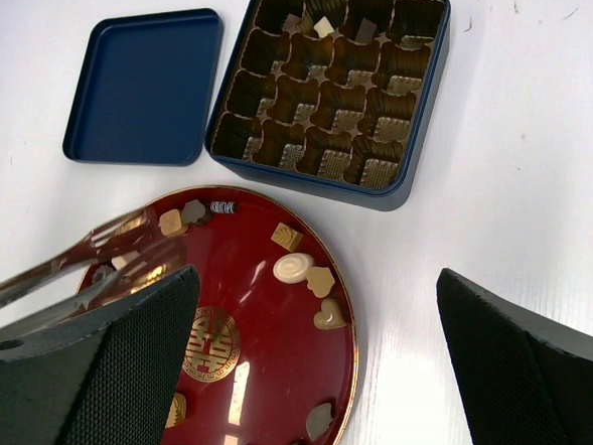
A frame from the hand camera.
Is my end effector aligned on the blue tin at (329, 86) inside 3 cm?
No
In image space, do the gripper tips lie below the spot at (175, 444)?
No.
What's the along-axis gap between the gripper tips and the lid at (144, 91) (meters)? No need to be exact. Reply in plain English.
The approach-axis offset between the TCP and the lid at (144, 91) is 0.34 m.
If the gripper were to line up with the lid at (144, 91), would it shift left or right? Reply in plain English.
Relative to the gripper, the lid at (144, 91) is on the left.
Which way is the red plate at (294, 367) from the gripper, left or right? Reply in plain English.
In this image, the red plate at (294, 367) sits on the gripper's left.
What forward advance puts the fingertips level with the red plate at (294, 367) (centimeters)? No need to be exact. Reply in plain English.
Along the gripper's pointing direction, the red plate at (294, 367) lies ahead of the fingertips by 5 cm.
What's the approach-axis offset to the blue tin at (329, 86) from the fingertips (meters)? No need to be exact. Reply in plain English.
Along the gripper's pointing direction, the blue tin at (329, 86) lies ahead of the fingertips by 0.25 m.
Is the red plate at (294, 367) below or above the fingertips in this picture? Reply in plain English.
In the picture, the red plate at (294, 367) is below the fingertips.
